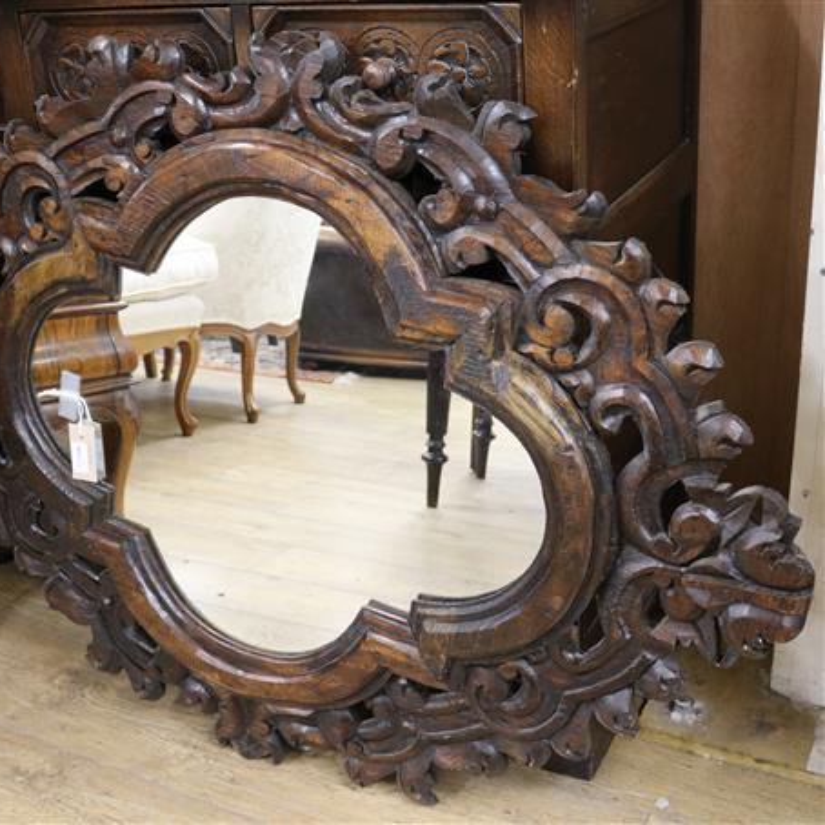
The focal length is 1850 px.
A grasp on the hanging string tag located at (x=82, y=437) requires a jaw opening of about 0.04 m.
In real life, the hanging string tag located at (x=82, y=437) is about 0.14 m long.
The photo places the mirror glass at a depth of 2.39 m.
